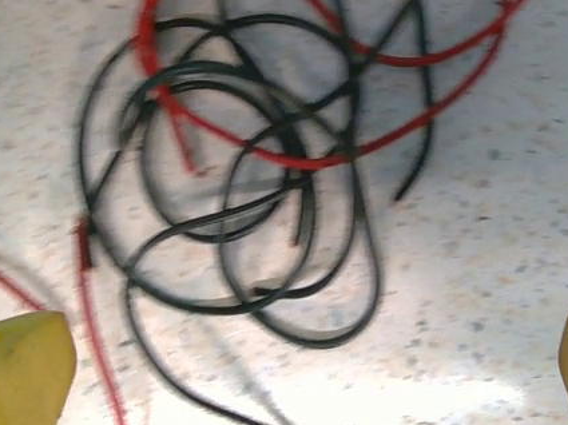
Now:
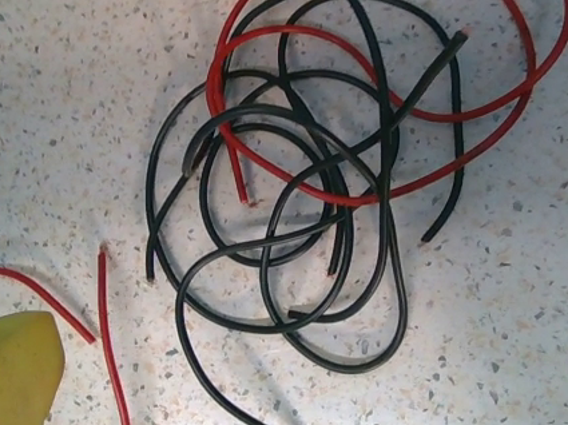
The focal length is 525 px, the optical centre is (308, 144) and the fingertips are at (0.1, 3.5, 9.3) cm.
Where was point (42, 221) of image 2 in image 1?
out of view
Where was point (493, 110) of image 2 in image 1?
[465, 49]
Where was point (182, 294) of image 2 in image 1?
[128, 281]
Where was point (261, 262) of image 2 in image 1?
[217, 239]
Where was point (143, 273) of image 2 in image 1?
[82, 260]
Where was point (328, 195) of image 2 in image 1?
[288, 159]
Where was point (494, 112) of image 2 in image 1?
[465, 52]
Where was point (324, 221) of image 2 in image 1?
[284, 187]
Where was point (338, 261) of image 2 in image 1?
[302, 229]
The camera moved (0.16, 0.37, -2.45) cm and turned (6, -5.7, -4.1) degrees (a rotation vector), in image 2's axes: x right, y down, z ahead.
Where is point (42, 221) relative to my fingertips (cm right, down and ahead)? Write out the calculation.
Match in image 1: out of view, so can't triangulate
Estimated depth ≈ 23.8 cm
Right of the camera = (x - centre x) × depth / focal length = (42 - 308) × 23.8 / 525 = -12.1 cm
Down from the camera = (y - centre y) × depth / focal length = (221 - 144) × 23.8 / 525 = 3.5 cm
Offset = (right, down, depth) - fingertips = (-12.1, 3.5, 23.8) - (0.1, 3.5, 9.3) = (-12.2, 0.0, 14.5) cm
Would closing now pinch that exact spot? no
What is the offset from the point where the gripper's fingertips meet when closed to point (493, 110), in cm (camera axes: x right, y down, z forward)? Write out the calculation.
Match in image 1: (465, 49)
Lens distortion: small
Corrected for the turn = (465, 49) rotated by (-6, 5.7, 4.1) degrees = (526, 116)
Parallax in x = 526 - 493 = 33 px
Pixels from centre = 526 - 308 = 218 px
Depth = (focal length × move right - pixels from centre × move ahead) / parallax = (525 × 0.16 - 218 × (-2.45)) / 33 = (84 - (-534.1)) / 33 = 618.1 / 33 = 18.7 cm
Right of the camera = (x - centre x) × depth / focal length = (493 - 308) × 18.7 / 525 = 6.6 cm
Down from the camera = (y - centre y) × depth / focal length = (110 - 144) × 18.7 / 525 = -1.2 cm
Offset = (right, down, depth) - fingertips = (6.6, -1.2, 18.7) - (0.1, 3.5, 9.3) = (6.5, -4.7, 9.4) cm
Would closing now pinch that exact spot? no
